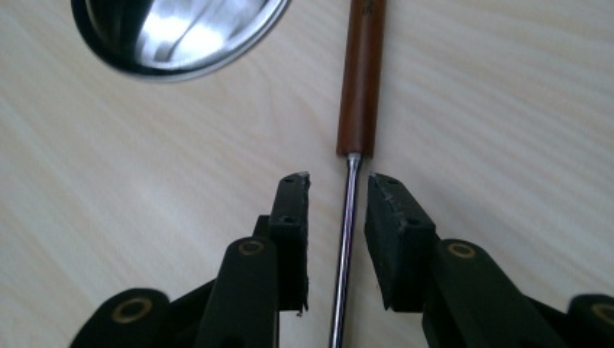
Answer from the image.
**Does the surface at (348, 318) lie farther from the camera than the surface at (300, 232)? (yes/no)**
Yes.

**Does the surface at (55, 81) lie farther from the camera than the shaft seen at (345, 239)? (yes/no)**
Yes.

**Does the surface at (196, 180) lie farther from the camera than the surface at (413, 284)? (yes/no)**
Yes.

